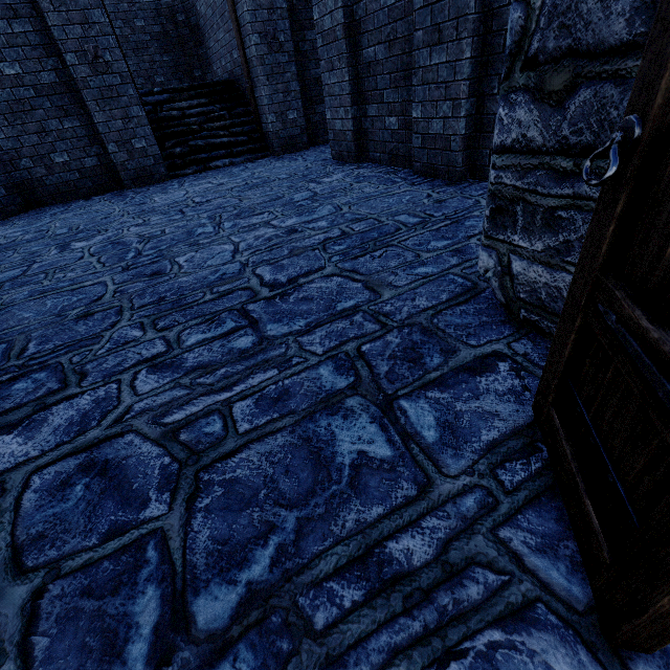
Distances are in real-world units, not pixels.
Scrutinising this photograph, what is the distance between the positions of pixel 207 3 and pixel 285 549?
45.1 feet

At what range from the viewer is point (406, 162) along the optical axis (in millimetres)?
5586

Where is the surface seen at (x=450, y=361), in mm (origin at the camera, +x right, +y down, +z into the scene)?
(620, 143, 1796)

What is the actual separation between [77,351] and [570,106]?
123 inches

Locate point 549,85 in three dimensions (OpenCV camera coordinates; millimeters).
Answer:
(871, -1016, 1363)

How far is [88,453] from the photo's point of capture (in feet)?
5.32

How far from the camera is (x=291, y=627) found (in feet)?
3.25

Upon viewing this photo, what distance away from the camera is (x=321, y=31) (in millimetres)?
5945

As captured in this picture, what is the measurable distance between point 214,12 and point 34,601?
43.4ft

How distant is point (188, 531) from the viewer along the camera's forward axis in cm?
126

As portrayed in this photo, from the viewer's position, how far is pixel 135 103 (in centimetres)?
708

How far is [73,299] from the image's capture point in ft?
10.2

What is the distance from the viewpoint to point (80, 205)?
692 centimetres

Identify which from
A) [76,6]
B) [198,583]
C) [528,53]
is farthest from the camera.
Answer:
[76,6]

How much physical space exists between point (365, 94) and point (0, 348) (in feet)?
20.4

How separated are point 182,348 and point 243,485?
47.1 inches

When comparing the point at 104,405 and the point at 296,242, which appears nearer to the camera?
the point at 104,405

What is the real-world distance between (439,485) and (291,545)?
58 cm

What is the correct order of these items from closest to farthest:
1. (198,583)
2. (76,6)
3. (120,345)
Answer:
(198,583) → (120,345) → (76,6)

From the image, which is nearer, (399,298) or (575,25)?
(575,25)

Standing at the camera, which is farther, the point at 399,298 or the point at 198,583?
the point at 399,298

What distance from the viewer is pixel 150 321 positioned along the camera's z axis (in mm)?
2584

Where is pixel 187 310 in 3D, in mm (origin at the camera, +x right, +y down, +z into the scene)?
(-1165, -195, 2652)
